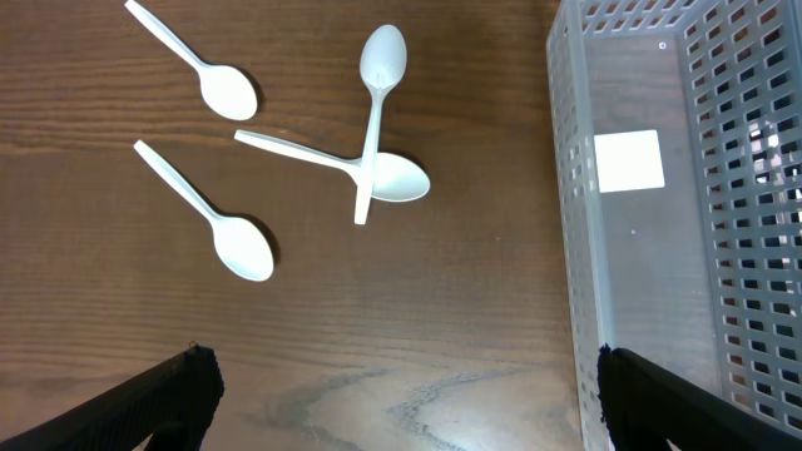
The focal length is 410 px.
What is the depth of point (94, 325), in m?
0.332
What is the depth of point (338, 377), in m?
0.316
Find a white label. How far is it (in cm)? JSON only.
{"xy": [628, 150], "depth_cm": 31.3}
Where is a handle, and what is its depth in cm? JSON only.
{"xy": [166, 171], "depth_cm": 33.7}
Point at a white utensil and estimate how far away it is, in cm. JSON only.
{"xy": [241, 243], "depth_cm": 32.0}
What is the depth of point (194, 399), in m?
0.086
